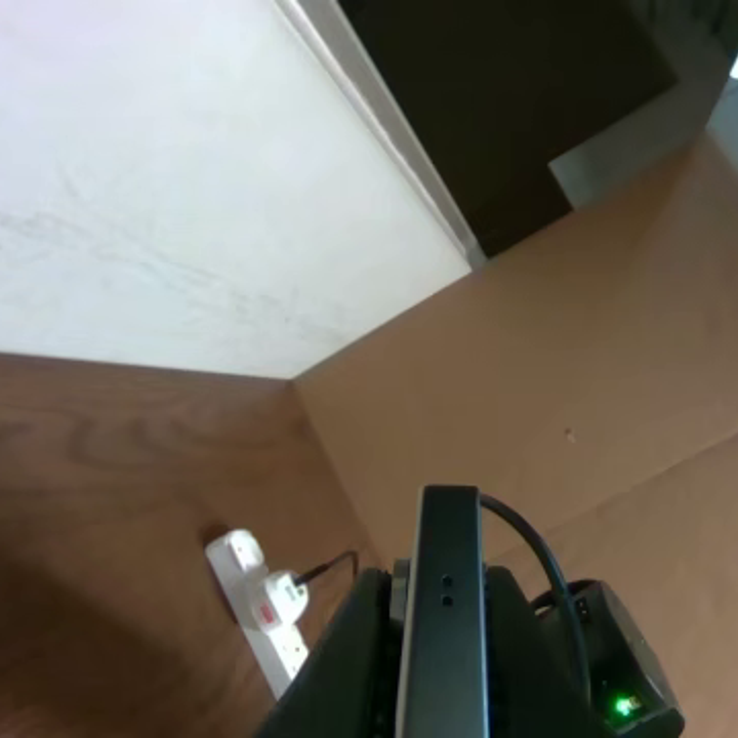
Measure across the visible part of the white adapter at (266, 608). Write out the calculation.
True size ≈ 7.1 cm
Opposite edges: (238, 622), (306, 589)
Size in the image = √((306 - 238)² + (622 - 589)²) = 76 px
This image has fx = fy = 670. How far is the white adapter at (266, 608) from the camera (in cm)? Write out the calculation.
Depth = focal length × true size / size in the image = 670 × 7.1 / 76 = 62.6 cm
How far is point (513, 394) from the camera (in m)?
1.03
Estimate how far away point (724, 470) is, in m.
0.95
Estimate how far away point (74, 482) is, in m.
0.55
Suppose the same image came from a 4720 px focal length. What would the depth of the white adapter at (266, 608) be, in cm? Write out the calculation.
Depth = focal length × true size / size in the image = 4720 × 7.1 / 76 = 440.9 cm
